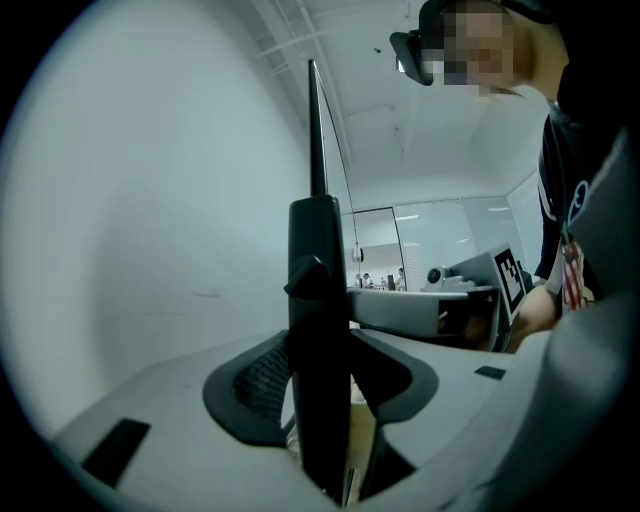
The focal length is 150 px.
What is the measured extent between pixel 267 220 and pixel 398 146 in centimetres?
276.9

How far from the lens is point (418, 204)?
7.058ft

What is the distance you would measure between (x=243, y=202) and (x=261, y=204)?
5.93 inches

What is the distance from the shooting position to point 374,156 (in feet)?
7.946

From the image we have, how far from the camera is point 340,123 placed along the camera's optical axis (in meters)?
1.639

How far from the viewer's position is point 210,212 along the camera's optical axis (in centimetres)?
48.5

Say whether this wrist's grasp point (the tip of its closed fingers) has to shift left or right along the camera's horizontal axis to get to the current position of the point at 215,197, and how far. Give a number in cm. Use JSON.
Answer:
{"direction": "left", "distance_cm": 42.1}

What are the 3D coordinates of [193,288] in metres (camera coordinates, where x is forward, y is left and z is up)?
(0.391, 0.400, -0.110)

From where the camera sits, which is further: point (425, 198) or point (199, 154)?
point (425, 198)

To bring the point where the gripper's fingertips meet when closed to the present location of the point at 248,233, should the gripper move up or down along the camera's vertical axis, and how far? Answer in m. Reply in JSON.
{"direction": "up", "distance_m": 0.152}

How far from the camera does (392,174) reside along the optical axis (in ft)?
7.793

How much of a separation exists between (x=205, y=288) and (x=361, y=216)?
251.9cm

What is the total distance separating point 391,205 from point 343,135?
1309 mm

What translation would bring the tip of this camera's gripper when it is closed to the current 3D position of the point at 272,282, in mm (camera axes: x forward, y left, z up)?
(703, 272, -107)

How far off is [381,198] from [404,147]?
987 millimetres

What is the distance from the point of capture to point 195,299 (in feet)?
1.279

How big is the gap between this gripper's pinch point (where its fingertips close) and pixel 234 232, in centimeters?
63.2

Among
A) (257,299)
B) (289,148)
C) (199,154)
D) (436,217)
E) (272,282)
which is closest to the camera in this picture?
(199,154)

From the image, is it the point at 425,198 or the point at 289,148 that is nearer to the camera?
the point at 289,148

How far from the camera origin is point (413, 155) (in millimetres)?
2260

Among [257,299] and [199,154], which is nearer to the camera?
[199,154]

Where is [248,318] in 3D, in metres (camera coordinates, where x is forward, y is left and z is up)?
(0.597, 0.313, -0.285)

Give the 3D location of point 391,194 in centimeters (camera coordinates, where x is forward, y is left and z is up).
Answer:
(236.0, -123.5, 102.5)

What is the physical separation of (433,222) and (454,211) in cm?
47.3

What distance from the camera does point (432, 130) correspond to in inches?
68.94

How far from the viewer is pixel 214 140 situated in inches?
18.87

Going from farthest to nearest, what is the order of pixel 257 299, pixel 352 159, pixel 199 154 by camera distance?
pixel 352 159 > pixel 257 299 > pixel 199 154
